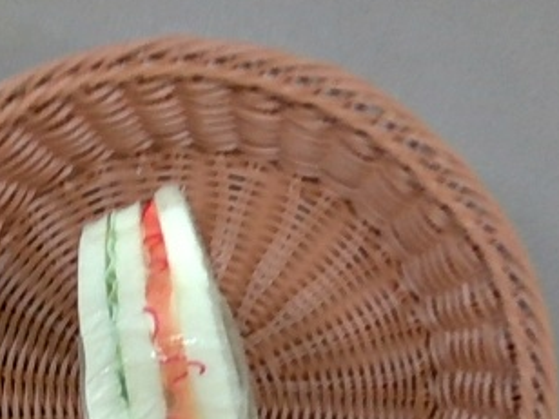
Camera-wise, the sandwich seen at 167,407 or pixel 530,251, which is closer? the sandwich seen at 167,407
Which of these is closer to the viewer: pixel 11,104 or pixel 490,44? pixel 11,104
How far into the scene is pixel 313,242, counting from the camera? ~0.309 m
